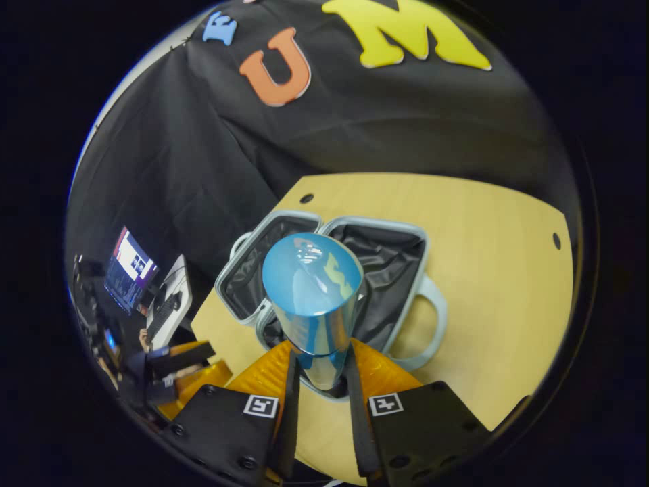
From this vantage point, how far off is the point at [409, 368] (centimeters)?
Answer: ~25.7 cm
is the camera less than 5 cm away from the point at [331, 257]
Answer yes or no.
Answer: no
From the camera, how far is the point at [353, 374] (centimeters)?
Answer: ~8.9 cm
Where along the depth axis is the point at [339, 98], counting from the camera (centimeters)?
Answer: ~47.8 cm
